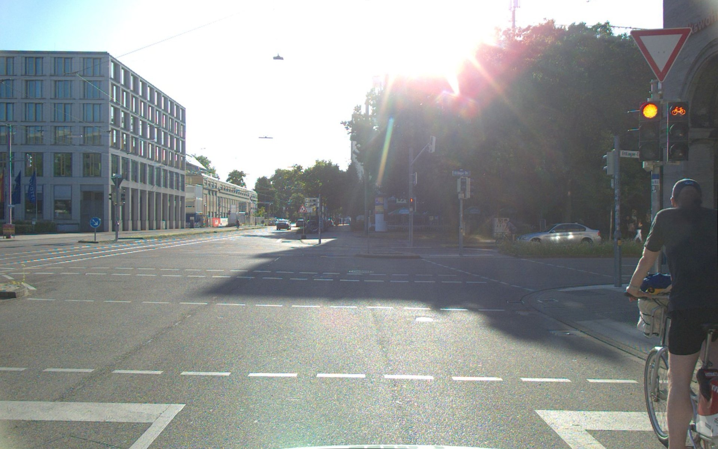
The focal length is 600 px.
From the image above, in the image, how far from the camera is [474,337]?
27.9ft

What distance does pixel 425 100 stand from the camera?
45910 mm

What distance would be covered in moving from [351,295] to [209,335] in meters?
5.10

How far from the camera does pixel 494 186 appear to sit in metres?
46.9

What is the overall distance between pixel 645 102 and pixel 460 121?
38808mm

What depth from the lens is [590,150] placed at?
45259 mm

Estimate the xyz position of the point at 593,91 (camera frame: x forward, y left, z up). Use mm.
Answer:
(43887, -16609, 8982)

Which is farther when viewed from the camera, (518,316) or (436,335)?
(518,316)

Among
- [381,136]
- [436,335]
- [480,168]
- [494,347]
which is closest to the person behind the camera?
[494,347]

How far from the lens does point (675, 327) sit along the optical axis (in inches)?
150

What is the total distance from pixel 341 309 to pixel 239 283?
15.5ft

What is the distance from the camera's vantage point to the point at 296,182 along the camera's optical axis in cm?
7922

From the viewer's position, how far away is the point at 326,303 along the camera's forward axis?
11728 millimetres

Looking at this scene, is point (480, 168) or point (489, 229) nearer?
point (480, 168)

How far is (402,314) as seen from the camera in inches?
407

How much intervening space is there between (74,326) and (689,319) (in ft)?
26.0

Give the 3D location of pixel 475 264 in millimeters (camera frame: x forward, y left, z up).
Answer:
(21299, -3893, -1472)

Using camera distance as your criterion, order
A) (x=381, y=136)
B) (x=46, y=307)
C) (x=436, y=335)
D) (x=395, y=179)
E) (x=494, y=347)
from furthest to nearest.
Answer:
(x=381, y=136) → (x=395, y=179) → (x=46, y=307) → (x=436, y=335) → (x=494, y=347)

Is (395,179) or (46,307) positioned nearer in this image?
(46,307)

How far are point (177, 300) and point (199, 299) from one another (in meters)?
0.41

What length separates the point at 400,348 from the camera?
7615 mm

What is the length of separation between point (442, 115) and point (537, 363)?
137ft

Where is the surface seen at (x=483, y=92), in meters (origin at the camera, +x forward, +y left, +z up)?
(42.65, -8.39, 8.65)
